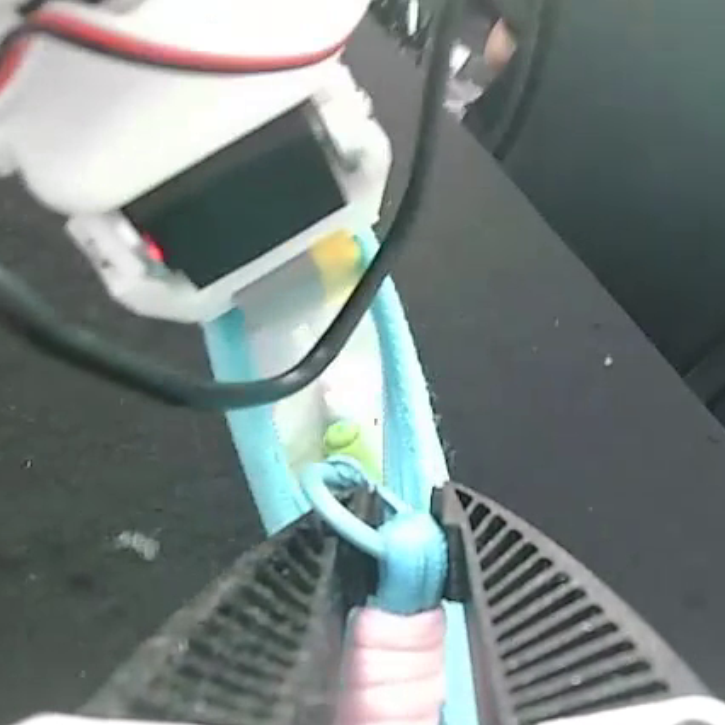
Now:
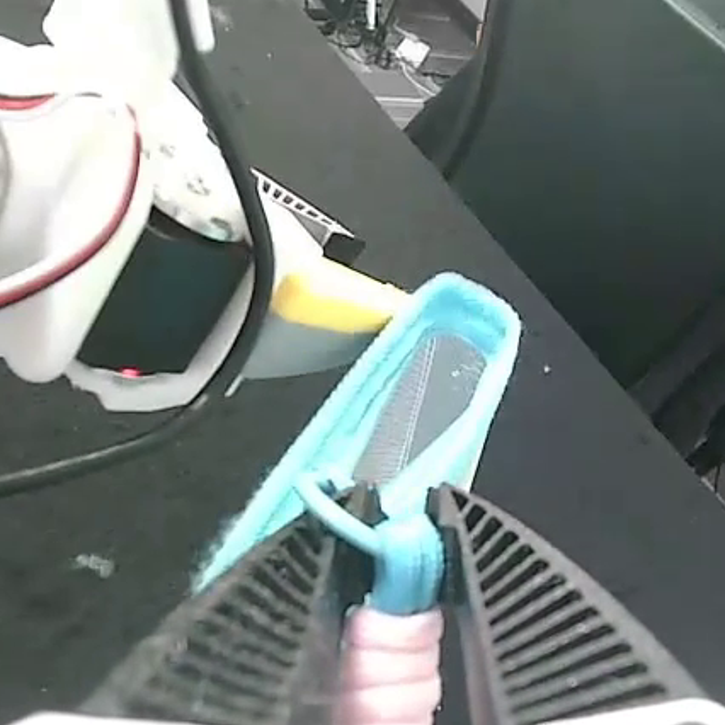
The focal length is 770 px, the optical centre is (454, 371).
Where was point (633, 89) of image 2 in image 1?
[697, 74]
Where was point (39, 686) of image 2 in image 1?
[77, 670]
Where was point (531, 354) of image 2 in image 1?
[591, 347]
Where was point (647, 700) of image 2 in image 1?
on the gripper
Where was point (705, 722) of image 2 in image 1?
on the gripper
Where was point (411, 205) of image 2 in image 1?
[463, 189]
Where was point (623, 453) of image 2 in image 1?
[687, 450]
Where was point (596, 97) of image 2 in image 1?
[656, 83]
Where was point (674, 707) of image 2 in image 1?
on the gripper
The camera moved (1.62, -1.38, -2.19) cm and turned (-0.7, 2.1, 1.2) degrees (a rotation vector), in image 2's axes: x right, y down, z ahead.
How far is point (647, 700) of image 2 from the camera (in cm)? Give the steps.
Match in image 1: it moves with the camera, so can't triangulate
Depth ≈ 8.3 cm
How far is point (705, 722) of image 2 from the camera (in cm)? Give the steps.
Match in image 1: it moves with the camera, so can't triangulate
Depth ≈ 7.8 cm
